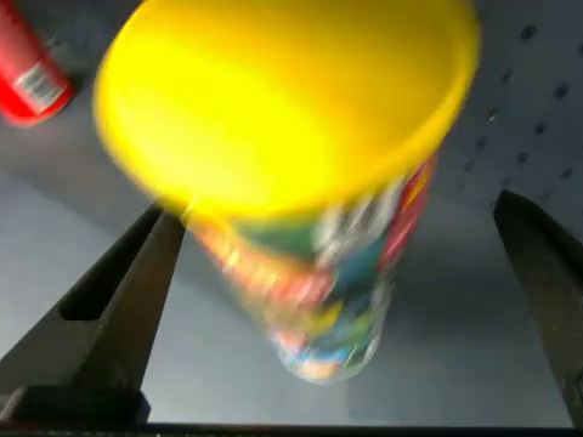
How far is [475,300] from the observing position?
0.252 meters

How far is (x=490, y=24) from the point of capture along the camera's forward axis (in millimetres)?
201

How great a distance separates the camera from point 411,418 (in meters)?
0.223

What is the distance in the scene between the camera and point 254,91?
6.7 centimetres

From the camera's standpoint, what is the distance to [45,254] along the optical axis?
0.315 metres

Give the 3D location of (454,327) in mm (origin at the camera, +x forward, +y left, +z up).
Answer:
(245, -103, -68)

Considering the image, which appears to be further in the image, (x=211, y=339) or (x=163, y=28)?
(x=211, y=339)

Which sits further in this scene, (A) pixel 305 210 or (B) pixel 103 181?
(B) pixel 103 181

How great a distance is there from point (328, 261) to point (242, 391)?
0.634 feet

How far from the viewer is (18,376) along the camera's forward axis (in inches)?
2.71

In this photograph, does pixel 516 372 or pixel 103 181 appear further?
pixel 103 181

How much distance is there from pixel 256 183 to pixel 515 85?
0.213 meters

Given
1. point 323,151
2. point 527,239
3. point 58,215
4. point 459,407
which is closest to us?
point 323,151

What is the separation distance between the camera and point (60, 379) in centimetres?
6.8

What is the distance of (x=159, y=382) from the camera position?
0.831 feet

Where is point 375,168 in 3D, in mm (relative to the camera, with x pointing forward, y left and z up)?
(61, -13, 8)

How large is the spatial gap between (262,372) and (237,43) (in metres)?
0.220

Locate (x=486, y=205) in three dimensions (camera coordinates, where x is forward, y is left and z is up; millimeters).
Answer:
(276, -139, 9)

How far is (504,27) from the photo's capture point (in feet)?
0.650

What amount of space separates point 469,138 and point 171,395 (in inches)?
9.78

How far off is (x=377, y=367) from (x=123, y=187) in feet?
0.809

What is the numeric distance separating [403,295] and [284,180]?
22.0cm

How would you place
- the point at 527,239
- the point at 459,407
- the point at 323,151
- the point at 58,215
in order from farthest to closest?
the point at 58,215 → the point at 459,407 → the point at 527,239 → the point at 323,151
